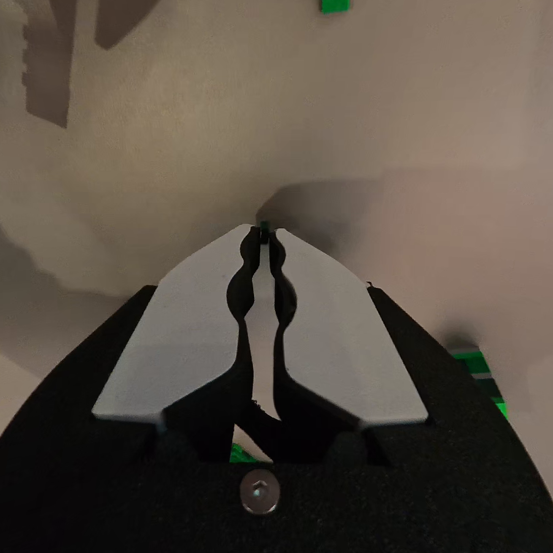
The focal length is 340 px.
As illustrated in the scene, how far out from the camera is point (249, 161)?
5.15 inches

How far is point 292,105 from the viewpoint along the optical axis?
0.117m

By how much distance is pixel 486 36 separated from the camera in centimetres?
9.8

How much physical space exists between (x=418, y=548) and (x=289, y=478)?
0.060 feet

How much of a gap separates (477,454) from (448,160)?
0.312 ft

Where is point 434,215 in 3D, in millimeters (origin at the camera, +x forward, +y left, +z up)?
(131, -60, 24)

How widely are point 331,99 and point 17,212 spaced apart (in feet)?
0.526

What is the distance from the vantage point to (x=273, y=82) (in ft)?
0.372

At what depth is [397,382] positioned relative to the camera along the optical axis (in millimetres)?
72

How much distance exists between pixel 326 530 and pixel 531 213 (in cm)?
12.8

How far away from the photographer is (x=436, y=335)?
0.164 meters

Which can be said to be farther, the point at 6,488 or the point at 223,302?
the point at 223,302

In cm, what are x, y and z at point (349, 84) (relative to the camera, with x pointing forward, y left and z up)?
(11.0, -2.4, 6.5)

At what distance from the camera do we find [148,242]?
0.162m

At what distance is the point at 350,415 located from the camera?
0.066 metres

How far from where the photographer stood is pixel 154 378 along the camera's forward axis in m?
0.070

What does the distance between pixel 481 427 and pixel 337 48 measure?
0.109 m

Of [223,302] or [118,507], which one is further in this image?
[223,302]

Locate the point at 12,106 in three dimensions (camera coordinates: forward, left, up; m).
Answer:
(0.133, 0.111, 0.072)
